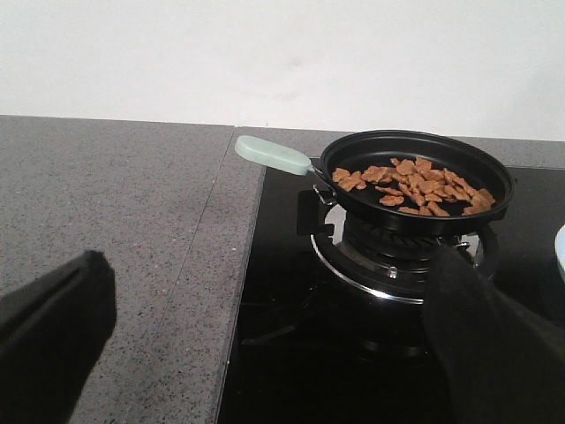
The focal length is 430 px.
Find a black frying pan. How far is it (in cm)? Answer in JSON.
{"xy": [359, 150], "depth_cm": 45.2}
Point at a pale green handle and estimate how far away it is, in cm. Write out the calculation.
Position in the image: (277, 156)
Endpoints: (235, 143), (311, 167)
Apparent size = √((311 − 235)² + (167 − 143)²) = 80 px
Physical size ≈ 6.6 cm
Depth = focal length × physical size / apparent size = 430 × 6.6 / 80 = 35.5 cm
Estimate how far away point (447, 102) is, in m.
0.638
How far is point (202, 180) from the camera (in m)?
0.537
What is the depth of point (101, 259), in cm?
9.2
